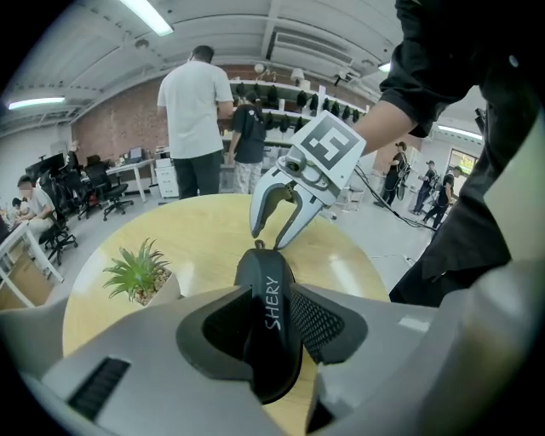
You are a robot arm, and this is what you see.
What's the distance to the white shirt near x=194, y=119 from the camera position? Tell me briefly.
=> Approximately 64.9 centimetres.
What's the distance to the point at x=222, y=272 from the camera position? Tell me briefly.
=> Approximately 17.7 centimetres.
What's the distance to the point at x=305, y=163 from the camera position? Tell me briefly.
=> Approximately 15.8 centimetres.
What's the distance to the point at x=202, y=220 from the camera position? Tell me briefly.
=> Approximately 28.4 centimetres.
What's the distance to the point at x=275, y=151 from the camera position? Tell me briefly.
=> Approximately 180.0 centimetres.
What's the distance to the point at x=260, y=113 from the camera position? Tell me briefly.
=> Approximately 109.4 centimetres.
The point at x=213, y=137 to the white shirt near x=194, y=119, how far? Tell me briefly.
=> About 17.8 centimetres apart.
